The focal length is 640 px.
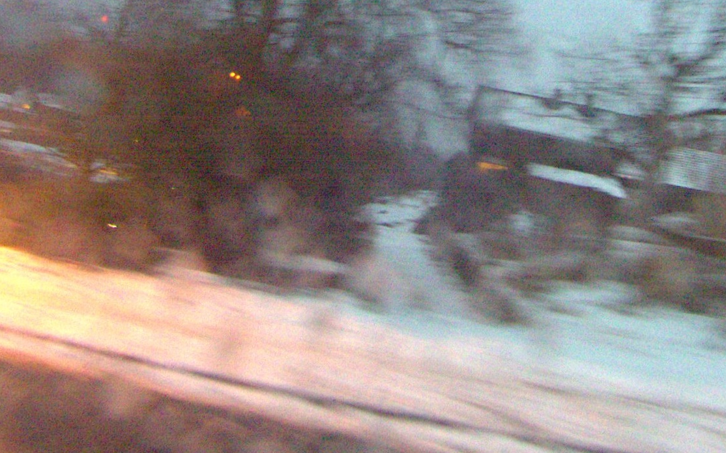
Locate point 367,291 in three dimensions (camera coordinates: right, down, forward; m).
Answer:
(0.06, 0.75, 7.83)

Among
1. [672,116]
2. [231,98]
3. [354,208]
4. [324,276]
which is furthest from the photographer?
[672,116]

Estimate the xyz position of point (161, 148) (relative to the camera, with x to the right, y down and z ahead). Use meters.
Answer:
(-2.31, -0.87, 7.62)

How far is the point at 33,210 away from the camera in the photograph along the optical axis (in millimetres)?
9448

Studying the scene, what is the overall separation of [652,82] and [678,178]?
50234mm

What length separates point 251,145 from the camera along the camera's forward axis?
328 inches

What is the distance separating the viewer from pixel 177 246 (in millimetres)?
8098

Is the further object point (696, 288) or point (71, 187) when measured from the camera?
point (71, 187)

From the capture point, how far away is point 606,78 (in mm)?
14937

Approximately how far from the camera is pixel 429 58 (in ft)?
49.5

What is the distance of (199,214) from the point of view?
27.3 feet

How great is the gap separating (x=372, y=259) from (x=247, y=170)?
2.22 meters

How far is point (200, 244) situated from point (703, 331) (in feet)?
19.1

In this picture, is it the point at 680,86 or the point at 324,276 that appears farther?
the point at 680,86

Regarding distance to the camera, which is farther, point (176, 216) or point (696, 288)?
point (176, 216)

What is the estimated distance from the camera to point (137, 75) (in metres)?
7.78

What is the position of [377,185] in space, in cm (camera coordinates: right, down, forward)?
(21, -56, 896)

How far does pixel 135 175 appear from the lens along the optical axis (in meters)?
7.83

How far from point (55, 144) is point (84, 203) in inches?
35.8

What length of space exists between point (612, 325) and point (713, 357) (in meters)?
1.14

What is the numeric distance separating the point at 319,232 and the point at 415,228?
33854 mm

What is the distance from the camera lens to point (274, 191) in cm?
837

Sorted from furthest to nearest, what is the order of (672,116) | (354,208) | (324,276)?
(672,116) > (354,208) > (324,276)
